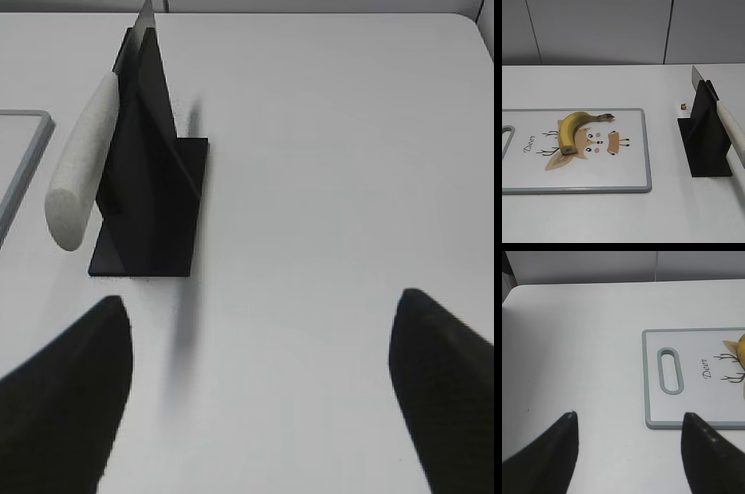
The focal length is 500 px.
Need depth of point (132,99) from the camera. Reply in plain English. Its depth is about 0.345 meters.
The stand at pixel (153,195) — depth? Reply in plain English. Its depth is about 0.400 meters.
Can you tell how far point (404,121) is from the camera? Reply in plain English. Roughly 0.496 meters from the viewpoint.
Depth-wise, how much farther is point (106,221) than point (70,357)? Reply in plain English. Around 0.257 meters deeper.
Given point (205,229) and point (475,455), return the one closer to the camera. Reply in plain English. Point (475,455) is closer to the camera.
For this image, determine the depth of point (385,192). Reply in plain English. Point (385,192) sits about 0.441 meters away.
